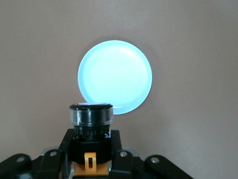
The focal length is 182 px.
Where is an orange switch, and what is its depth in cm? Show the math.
Location: (91, 124)
Edge pixels: (73, 145), (110, 145)
Size in the image = 110 - 73 = 37 px
True size ≈ 2.8 cm
Depth = focal length * true size / size in the image = 182 * 2.8 / 37 = 13.8 cm
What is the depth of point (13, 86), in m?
0.511
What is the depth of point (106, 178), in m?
0.130
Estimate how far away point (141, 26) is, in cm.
45.1
